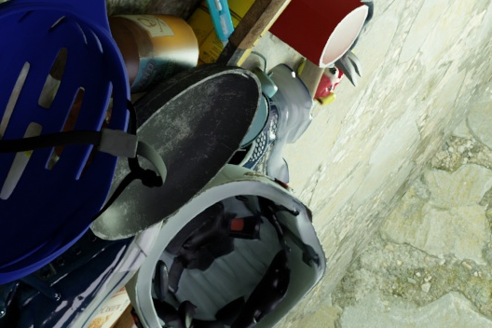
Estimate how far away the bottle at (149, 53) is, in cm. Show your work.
Edges: (115, 42), (198, 43)
Real size: about 6.9 cm
Apparent size = sqrt((198 - 115)^2 + (43 - 42)^2) = 83 px
Focal length: about 860 px
Depth = focal length * real size / apparent size = 860 * 6.9 / 83 = 71.5 cm
